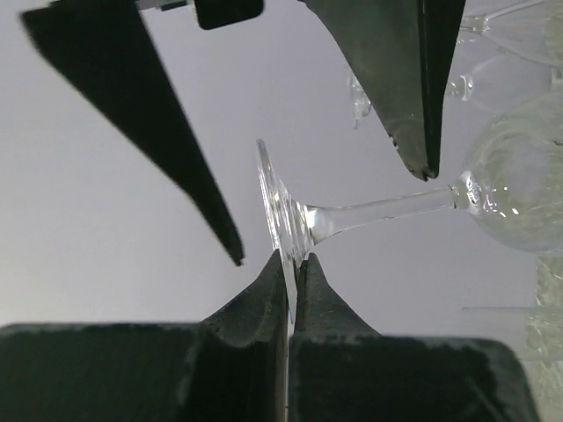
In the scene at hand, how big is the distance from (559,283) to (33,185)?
0.95 meters

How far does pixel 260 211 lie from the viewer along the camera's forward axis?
701 millimetres

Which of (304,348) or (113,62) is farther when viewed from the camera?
(113,62)

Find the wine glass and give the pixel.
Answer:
[559,188]

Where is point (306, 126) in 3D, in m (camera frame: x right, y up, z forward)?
(0.046, 0.150, 0.670)

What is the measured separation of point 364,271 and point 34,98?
687 millimetres

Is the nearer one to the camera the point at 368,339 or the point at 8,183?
the point at 368,339

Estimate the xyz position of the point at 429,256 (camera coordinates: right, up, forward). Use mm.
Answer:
(270, -82, 667)

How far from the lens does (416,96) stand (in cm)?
12.6

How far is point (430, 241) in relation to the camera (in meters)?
0.66

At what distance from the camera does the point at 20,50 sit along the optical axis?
0.73 metres

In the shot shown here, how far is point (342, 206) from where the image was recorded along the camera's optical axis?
677 mm

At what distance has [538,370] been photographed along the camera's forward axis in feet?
2.06

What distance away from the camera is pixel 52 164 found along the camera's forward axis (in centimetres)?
74.8

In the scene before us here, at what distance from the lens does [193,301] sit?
2.423 feet

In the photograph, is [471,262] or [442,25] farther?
[471,262]

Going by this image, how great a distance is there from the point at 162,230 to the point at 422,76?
2.199 feet

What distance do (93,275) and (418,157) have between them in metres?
0.76
